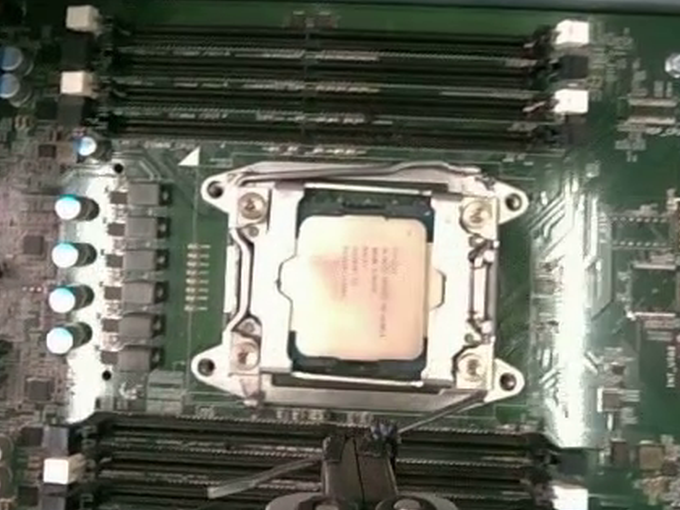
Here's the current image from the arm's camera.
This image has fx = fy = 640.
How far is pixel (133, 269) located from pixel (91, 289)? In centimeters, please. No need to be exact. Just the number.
2
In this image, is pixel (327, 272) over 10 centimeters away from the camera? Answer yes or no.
Yes
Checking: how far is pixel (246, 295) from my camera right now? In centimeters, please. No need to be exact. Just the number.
20
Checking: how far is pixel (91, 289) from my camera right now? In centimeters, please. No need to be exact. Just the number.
21
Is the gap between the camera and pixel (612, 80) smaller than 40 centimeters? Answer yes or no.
Yes
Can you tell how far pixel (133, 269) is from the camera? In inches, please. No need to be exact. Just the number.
8
